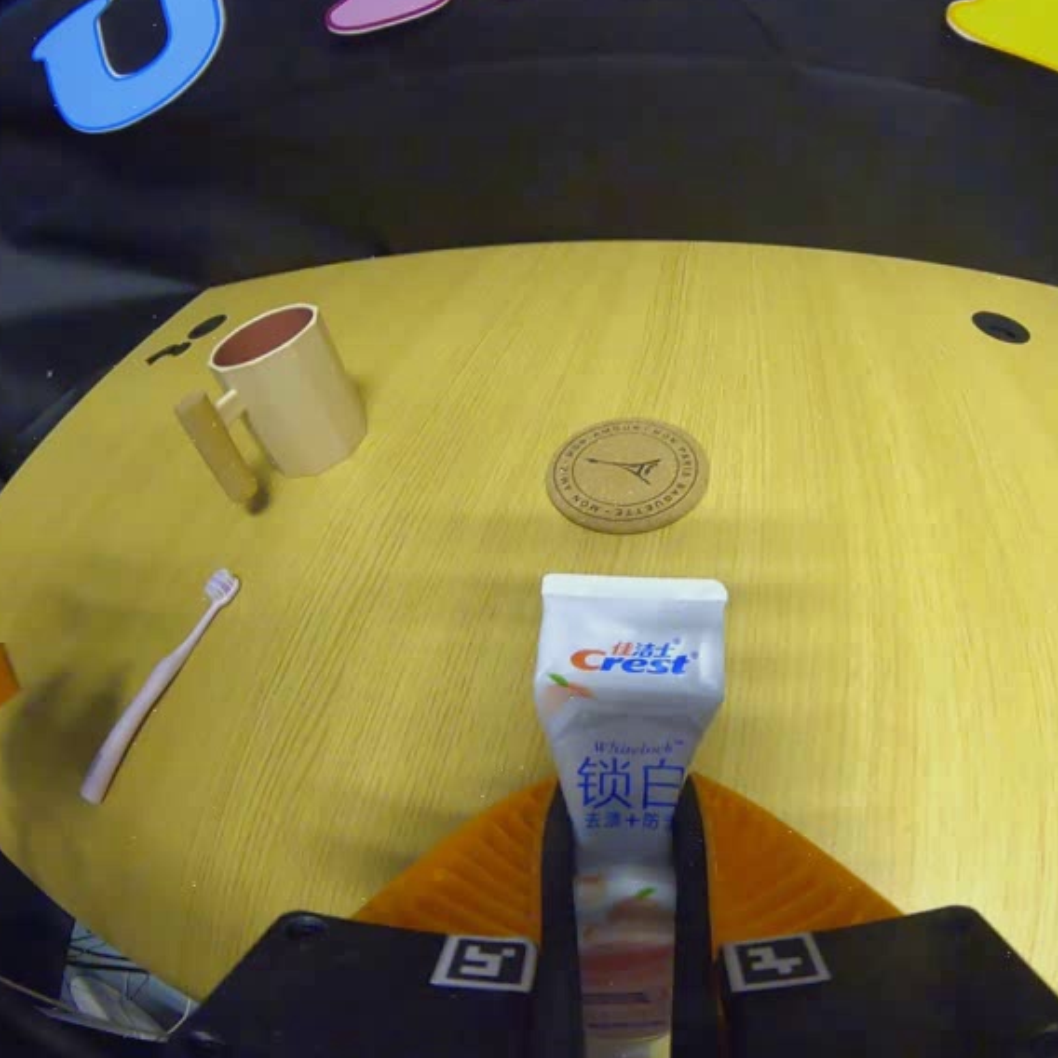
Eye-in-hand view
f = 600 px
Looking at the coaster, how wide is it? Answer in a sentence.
That'd be about 0.092 meters.
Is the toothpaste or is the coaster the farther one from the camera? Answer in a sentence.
The coaster is further.
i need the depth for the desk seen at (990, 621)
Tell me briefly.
About 0.259 meters from the camera.
